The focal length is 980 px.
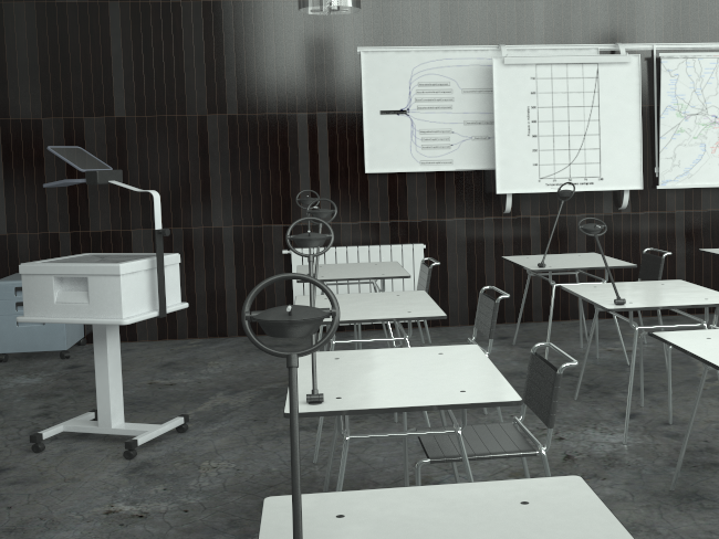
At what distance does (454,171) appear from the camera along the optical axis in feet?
25.6

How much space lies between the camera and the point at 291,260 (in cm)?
784

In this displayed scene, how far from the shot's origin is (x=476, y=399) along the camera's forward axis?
293cm

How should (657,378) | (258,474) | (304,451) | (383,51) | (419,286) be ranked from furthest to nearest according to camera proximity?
1. (383,51)
2. (419,286)
3. (657,378)
4. (304,451)
5. (258,474)

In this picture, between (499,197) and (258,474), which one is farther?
(499,197)

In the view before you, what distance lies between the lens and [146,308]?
4.82 m

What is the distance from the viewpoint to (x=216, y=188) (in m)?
7.74

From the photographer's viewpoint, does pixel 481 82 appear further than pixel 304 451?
Yes

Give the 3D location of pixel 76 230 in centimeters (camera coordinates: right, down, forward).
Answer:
(-216, -31, 773)

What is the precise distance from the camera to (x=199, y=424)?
5.33m

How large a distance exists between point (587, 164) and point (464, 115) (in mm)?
1058

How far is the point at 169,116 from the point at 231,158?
568 mm

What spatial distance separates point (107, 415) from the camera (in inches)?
197

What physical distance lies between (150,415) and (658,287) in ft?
9.35

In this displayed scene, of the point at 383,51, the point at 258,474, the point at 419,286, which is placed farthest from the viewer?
the point at 383,51

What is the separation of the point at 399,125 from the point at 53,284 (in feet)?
11.9

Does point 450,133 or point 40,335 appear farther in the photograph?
point 450,133

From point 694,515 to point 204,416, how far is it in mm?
2770

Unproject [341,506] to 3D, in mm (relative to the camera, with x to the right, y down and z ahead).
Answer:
(-36, 496, 2100)

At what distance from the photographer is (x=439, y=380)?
3.20m

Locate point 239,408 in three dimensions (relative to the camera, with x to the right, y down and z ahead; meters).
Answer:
(-0.67, 0.78, 5.64)

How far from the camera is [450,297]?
7939 mm

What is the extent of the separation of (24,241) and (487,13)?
13.1ft
